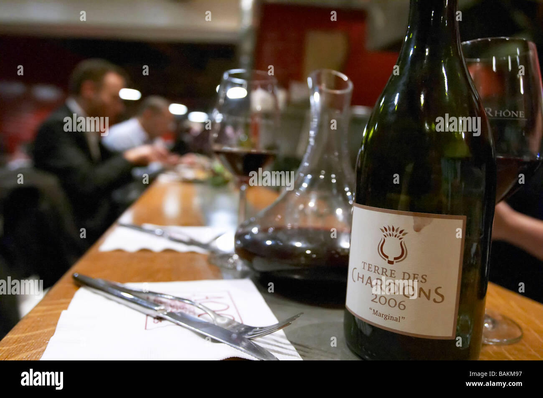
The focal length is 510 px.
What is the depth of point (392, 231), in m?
0.365
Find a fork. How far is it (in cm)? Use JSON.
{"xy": [216, 316], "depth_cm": 41.5}
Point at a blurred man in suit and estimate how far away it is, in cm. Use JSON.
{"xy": [87, 148], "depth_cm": 192.4}
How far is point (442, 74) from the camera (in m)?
0.413
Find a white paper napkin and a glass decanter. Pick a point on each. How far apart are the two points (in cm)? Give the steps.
White paper napkin: pixel (154, 335), depth ≈ 39.2 cm
Glass decanter: pixel (309, 201), depth ≈ 54.3 cm
Gap in the image plane ≈ 16.6 cm
Depth gap = 54.3 - 39.2 = 15.1 cm
Total distance = sqrt(gap in the image plane^2 + depth gap^2) = sqrt(16.6^2 + 15.1^2) = 22.4 cm
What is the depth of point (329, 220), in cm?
53.3
